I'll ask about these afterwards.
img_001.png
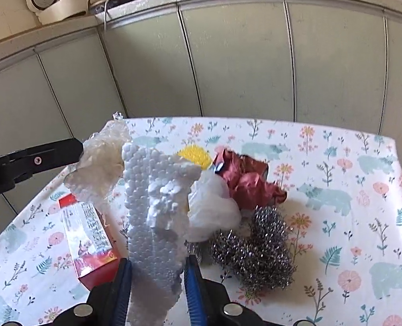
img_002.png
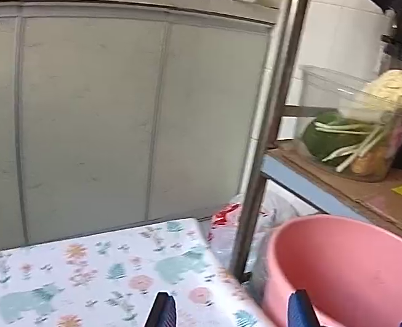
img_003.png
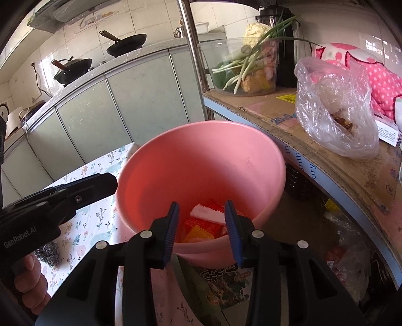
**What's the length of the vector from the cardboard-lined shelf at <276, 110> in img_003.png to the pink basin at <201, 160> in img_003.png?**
18.2 centimetres

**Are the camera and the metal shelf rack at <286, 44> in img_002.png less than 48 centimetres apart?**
Nope

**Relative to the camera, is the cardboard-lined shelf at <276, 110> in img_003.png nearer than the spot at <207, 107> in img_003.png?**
Yep

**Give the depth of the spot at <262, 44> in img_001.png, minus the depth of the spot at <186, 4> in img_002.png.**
-16.3 centimetres

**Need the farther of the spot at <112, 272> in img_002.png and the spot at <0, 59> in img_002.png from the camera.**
The spot at <0, 59> in img_002.png

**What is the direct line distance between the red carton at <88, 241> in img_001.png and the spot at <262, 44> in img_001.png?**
87.6 centimetres

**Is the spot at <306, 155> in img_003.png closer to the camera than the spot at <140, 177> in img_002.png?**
Yep

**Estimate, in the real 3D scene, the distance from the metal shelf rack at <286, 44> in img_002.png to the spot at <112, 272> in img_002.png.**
47.5 centimetres

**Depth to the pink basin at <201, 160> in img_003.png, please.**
30.7 centimetres

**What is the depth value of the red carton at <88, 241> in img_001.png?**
20.1 centimetres

